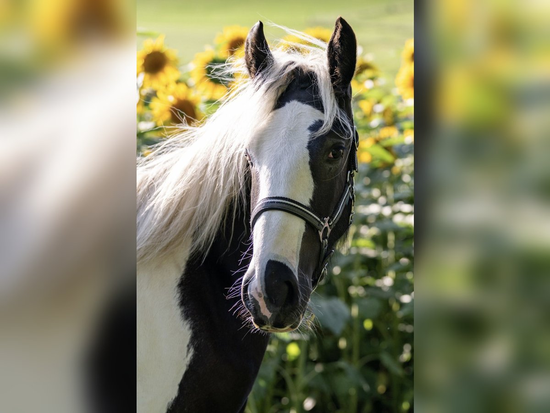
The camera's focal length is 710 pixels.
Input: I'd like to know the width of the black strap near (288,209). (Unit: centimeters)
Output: 2.5 cm
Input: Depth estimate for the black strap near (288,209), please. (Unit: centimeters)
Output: 129.5 cm
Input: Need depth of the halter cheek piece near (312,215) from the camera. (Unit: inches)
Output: 52.7 in
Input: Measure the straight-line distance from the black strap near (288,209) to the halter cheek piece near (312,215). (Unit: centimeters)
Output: 6.6 cm
